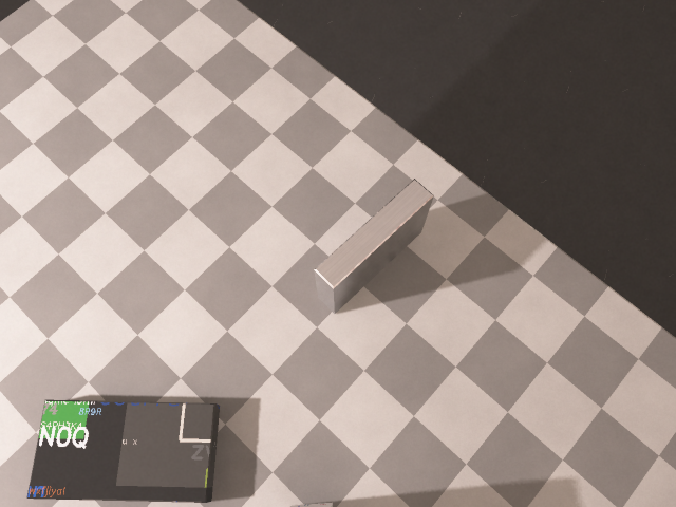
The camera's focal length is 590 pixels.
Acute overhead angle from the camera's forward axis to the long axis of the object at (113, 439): 88 degrees
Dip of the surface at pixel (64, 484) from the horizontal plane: 0 degrees
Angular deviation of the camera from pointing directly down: 20 degrees
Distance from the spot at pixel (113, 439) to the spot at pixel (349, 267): 18 cm
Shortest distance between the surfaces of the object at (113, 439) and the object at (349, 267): 9 cm
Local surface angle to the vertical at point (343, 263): 90 degrees
